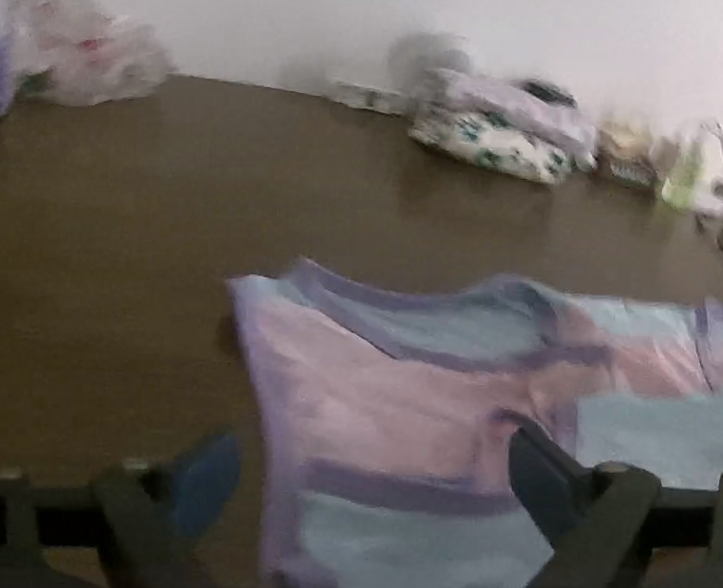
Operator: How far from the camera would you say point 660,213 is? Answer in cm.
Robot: 74.3 cm
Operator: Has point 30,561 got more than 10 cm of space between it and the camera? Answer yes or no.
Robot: no
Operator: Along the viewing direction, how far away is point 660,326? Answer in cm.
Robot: 40.2 cm
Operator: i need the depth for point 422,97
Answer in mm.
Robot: 737 mm
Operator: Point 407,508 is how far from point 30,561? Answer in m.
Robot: 0.165 m
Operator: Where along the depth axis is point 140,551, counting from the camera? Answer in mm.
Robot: 71 mm
